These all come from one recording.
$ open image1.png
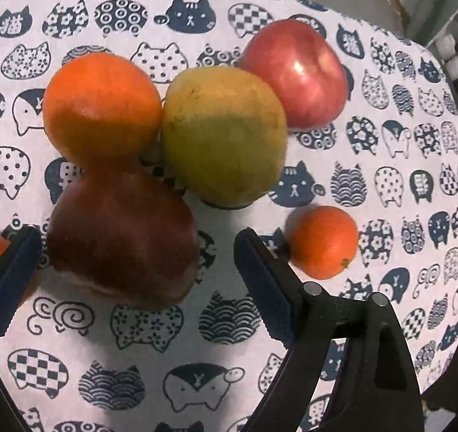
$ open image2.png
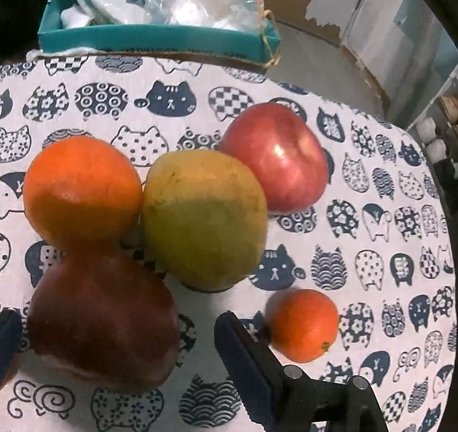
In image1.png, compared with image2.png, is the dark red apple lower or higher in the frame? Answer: higher
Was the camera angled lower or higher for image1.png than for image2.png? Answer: lower
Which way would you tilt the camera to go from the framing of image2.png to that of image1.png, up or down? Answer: down
